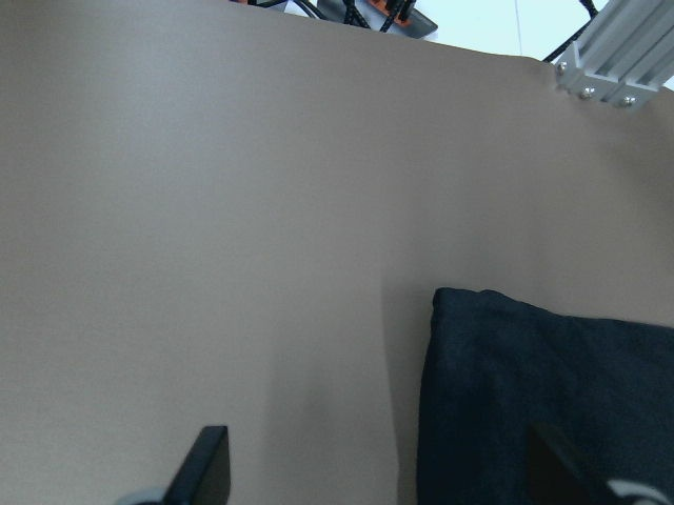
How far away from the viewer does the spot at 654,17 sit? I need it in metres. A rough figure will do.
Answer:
Approximately 0.29 metres.
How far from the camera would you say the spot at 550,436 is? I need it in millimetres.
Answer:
Approximately 123 millimetres.
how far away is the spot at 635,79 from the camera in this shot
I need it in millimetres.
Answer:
Approximately 334 millimetres.
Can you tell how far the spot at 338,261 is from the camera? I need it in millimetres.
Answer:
Approximately 273 millimetres.
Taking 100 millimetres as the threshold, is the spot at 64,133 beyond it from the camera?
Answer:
Yes.
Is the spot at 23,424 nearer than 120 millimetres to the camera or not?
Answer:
No.
